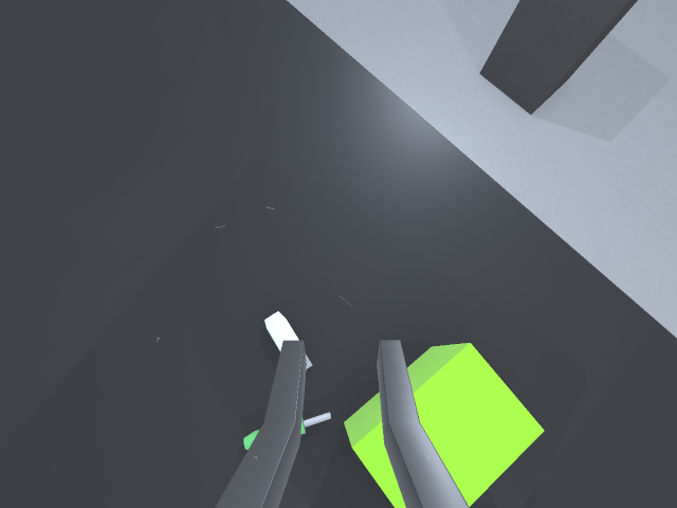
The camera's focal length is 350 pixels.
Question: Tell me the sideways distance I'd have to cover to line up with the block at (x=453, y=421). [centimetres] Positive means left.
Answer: -5.4

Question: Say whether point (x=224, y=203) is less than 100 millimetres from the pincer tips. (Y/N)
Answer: N.

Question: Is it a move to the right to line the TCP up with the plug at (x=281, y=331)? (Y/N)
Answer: N.

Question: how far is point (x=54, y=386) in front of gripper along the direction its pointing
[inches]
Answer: 1.8

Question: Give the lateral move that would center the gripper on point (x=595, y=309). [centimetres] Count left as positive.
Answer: -18.6

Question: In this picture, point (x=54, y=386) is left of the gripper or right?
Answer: left

